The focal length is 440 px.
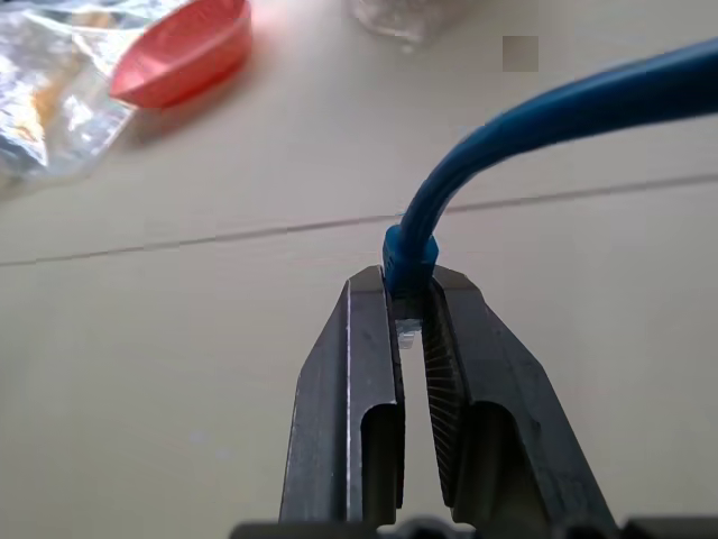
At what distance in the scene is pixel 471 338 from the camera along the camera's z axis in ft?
0.225

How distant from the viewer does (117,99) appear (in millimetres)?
420

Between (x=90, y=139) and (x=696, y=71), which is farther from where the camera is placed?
(x=90, y=139)

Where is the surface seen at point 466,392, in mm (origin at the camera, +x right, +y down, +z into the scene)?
(16, 17, 61)

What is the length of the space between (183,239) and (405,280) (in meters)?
0.251

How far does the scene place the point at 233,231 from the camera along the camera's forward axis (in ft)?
0.920

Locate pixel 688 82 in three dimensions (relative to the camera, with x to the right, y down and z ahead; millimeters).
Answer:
(33, -19, 44)

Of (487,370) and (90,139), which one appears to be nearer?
(487,370)

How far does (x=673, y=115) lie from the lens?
0.150ft

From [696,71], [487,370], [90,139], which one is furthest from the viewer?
[90,139]

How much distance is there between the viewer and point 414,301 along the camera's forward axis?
8.9 cm

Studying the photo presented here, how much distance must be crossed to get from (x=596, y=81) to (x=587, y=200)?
15.6cm

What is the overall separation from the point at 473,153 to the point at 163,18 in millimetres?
487

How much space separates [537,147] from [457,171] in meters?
0.011

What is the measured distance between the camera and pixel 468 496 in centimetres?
6.5

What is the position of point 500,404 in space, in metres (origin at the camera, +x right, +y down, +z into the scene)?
(0.020, 0.018, 0.060)

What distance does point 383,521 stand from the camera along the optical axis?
61 millimetres

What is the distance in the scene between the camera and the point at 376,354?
6.7cm

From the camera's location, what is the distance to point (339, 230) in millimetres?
241

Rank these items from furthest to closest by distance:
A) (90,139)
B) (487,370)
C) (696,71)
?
(90,139) > (487,370) > (696,71)

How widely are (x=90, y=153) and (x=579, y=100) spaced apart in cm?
49.4

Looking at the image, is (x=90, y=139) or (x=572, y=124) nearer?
(x=572, y=124)
